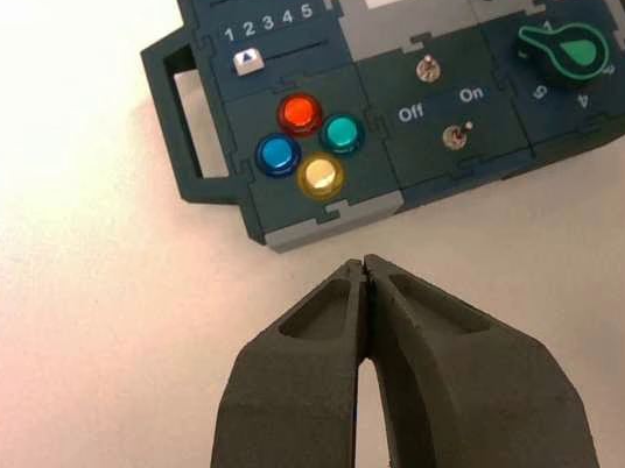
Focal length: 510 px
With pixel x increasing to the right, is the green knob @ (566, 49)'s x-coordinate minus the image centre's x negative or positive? positive
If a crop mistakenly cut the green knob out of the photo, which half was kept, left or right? left
